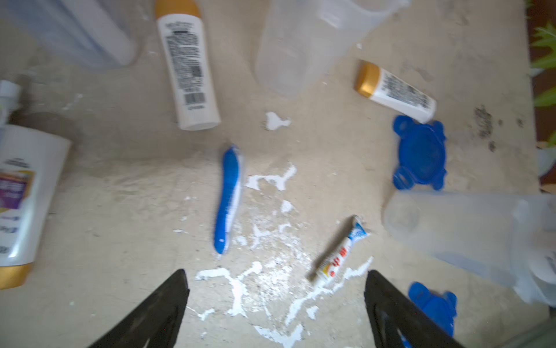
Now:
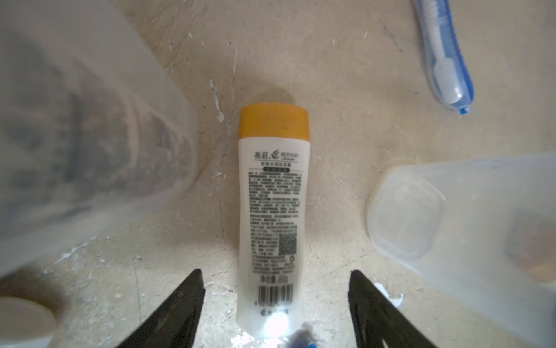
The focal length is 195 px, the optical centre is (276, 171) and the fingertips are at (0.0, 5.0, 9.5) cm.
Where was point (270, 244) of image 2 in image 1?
[185, 71]
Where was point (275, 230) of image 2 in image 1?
[186, 63]
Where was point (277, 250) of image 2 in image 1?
[190, 74]
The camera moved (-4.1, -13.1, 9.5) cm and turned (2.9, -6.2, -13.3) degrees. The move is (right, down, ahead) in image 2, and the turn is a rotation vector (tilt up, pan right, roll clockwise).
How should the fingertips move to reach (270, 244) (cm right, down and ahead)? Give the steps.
Match in image 1: (185, 71)
Lens distortion: small, but non-square pixels can throw off triangulation
Depth ≈ 10.3 cm
Right of the camera ≈ -0.3 cm
Down from the camera ≈ 3.6 cm
Offset = (right, down, depth) − fingertips = (-0.3, 3.6, 10.3) − (0.0, 5.0, 9.5) = (-0.3, -1.4, 0.8) cm
Would the fingertips close on that exact spot? maybe
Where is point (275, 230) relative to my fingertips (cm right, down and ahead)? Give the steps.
Match in image 1: (186, 63)
Lens distortion: small, but non-square pixels can throw off triangulation
Depth ≈ 10.4 cm
Right of the camera ≈ 0.0 cm
Down from the camera ≈ 2.9 cm
Offset = (right, down, depth) − fingertips = (0.0, 2.9, 10.4) − (0.0, 5.0, 9.5) = (0.0, -2.1, 0.9) cm
Would the fingertips close on that exact spot? no
